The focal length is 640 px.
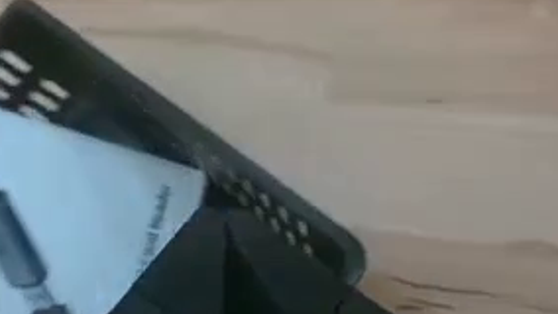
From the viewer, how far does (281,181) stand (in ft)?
0.795

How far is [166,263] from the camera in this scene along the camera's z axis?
3.22 inches

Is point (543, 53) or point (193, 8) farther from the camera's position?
point (193, 8)

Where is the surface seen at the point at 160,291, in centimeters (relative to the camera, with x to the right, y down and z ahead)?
(-1.4, 1.6, 7.4)

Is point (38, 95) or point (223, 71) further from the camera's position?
point (223, 71)

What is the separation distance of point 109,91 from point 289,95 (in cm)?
7.1

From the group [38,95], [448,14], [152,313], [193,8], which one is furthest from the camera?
[193,8]

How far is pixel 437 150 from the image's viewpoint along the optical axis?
0.235 metres

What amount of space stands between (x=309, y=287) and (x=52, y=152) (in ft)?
0.523

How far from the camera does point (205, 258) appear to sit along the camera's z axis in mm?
85

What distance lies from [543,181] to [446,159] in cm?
3.0

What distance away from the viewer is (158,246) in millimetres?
209

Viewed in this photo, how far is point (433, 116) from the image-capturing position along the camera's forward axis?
23.9 centimetres

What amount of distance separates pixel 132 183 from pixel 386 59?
10.5 centimetres

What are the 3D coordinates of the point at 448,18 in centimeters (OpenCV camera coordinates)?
(6.1, -5.1, 24.7)

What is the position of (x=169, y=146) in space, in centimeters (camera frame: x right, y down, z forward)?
(-3.9, -0.4, 22.4)

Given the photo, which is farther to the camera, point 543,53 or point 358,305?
point 543,53

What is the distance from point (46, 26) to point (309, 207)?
0.375 feet

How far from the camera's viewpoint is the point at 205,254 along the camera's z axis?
8.6 centimetres

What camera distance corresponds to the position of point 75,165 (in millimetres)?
213

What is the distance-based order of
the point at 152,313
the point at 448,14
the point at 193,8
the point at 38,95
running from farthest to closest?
1. the point at 193,8
2. the point at 448,14
3. the point at 38,95
4. the point at 152,313

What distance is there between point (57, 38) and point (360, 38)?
0.115 m

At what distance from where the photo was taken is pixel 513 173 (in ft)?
0.750
